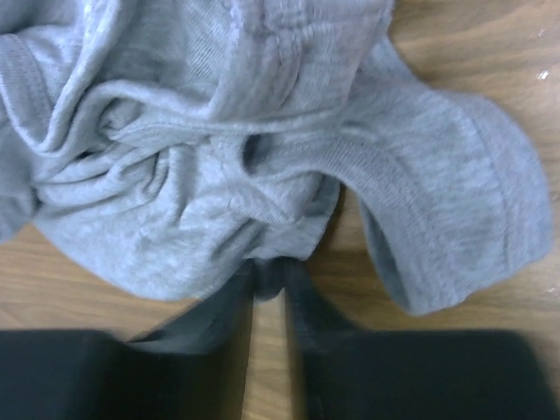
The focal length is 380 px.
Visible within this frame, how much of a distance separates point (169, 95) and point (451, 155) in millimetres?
87

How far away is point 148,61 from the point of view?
12.7cm

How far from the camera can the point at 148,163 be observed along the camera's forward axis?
14.6 centimetres

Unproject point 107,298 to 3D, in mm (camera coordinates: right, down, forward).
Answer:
(-96, 49, 207)

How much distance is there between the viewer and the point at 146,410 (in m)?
0.045

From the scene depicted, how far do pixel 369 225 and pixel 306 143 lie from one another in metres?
0.031

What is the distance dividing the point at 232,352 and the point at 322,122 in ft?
0.214

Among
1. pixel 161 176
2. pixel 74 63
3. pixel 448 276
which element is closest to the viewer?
pixel 448 276

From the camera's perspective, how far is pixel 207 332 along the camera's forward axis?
0.251ft

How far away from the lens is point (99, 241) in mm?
170

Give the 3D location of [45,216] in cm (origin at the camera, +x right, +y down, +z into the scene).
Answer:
(-11.3, 0.3, 17.9)

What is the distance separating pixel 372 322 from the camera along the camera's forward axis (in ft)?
0.457

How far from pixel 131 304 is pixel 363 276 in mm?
128

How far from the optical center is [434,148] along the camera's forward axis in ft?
0.316

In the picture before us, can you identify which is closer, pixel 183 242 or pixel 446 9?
pixel 446 9

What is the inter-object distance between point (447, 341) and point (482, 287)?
0.077 m

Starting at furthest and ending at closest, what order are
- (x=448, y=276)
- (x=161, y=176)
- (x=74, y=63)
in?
(x=161, y=176) → (x=74, y=63) → (x=448, y=276)

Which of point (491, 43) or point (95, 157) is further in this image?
point (95, 157)

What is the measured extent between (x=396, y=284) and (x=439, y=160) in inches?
1.47

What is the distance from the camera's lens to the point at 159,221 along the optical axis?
0.151m

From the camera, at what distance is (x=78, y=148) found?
0.140m

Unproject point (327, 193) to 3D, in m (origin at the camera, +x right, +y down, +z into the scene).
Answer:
(0.016, -0.006, 0.126)
